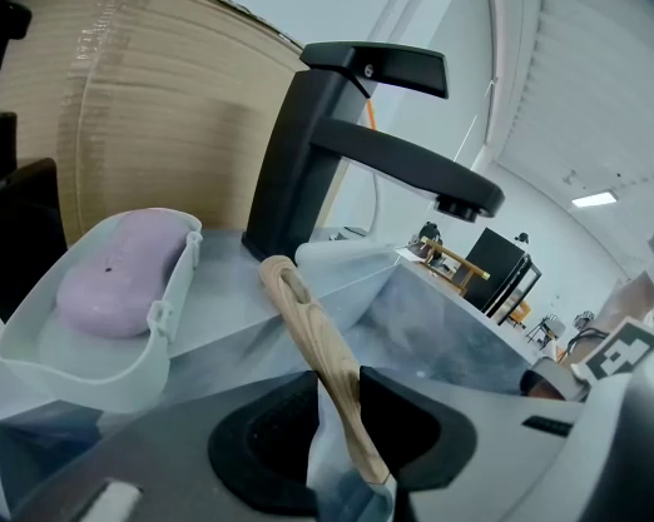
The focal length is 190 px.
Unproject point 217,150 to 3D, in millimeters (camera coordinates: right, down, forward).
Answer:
(-102, -105, 153)

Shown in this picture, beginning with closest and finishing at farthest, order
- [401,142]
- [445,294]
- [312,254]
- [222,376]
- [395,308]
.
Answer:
[401,142] → [222,376] → [312,254] → [445,294] → [395,308]

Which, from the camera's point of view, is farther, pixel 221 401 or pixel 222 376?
pixel 222 376

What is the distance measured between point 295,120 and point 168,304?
13.1cm

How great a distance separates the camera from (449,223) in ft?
9.974

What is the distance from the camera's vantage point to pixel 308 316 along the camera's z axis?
0.110 meters

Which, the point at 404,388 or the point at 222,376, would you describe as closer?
the point at 404,388

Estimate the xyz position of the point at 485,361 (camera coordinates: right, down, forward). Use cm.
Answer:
(25.9, 15.8, 22.5)

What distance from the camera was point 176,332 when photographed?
0.242 feet

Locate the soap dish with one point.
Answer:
[105,343]

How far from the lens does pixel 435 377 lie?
0.890 ft

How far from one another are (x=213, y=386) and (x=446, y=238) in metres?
3.771

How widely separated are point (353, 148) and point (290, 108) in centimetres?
6.5

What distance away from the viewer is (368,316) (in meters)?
0.346

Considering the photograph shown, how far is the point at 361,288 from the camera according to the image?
22.3 cm

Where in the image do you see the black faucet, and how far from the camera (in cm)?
(370,134), 9.0 cm

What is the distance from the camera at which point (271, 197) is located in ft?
0.450

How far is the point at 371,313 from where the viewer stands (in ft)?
1.130

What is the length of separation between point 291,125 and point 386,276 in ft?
0.792
